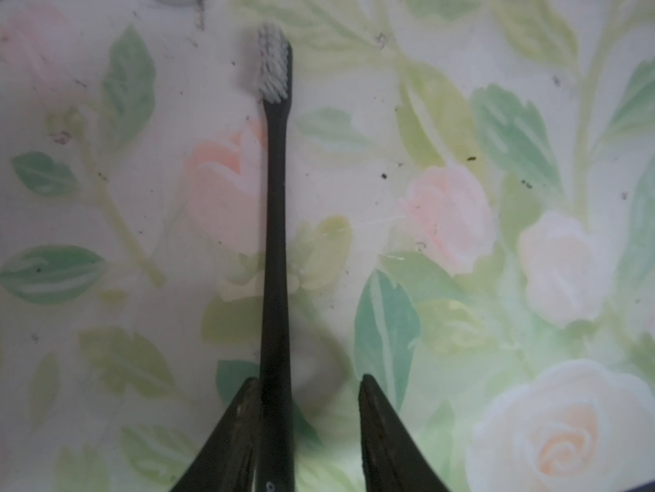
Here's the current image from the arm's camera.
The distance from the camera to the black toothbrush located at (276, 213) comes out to 98 mm.
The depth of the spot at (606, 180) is 112 mm.
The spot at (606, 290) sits 117 mm from the camera.
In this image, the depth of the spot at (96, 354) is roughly 96 mm.
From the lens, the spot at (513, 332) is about 114 mm away.
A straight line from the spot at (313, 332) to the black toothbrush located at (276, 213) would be 44 mm long.
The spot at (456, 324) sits 111 mm from the camera.
